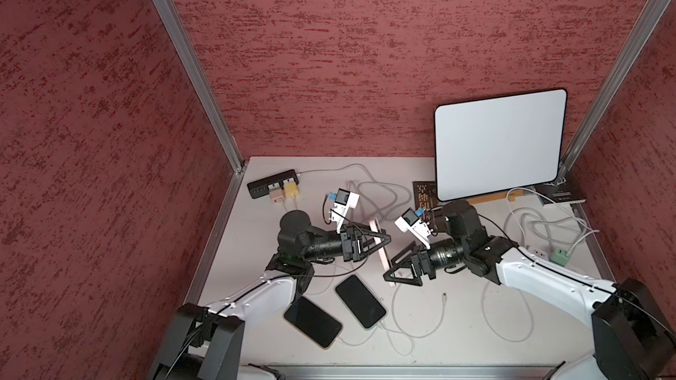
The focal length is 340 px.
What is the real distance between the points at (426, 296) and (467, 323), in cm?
12.3
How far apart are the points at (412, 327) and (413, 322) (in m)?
0.01
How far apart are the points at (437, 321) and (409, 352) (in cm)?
10.6
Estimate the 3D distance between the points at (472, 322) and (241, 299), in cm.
58.9
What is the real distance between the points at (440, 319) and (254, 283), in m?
0.50
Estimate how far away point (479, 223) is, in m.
0.67
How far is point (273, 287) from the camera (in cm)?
58.7
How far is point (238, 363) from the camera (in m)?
0.46
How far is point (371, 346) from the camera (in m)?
0.84
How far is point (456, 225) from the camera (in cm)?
67.6
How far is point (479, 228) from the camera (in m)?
0.67
